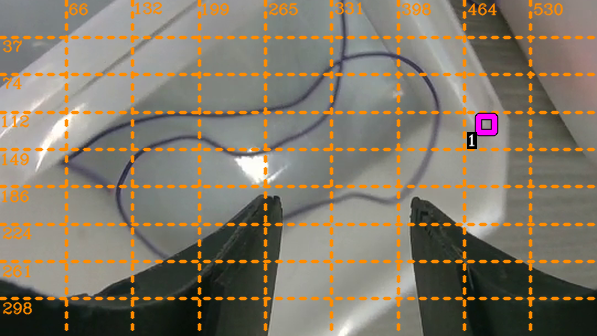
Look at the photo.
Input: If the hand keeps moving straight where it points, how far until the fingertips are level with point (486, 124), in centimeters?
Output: 4.6 cm
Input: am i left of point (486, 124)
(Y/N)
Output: Y
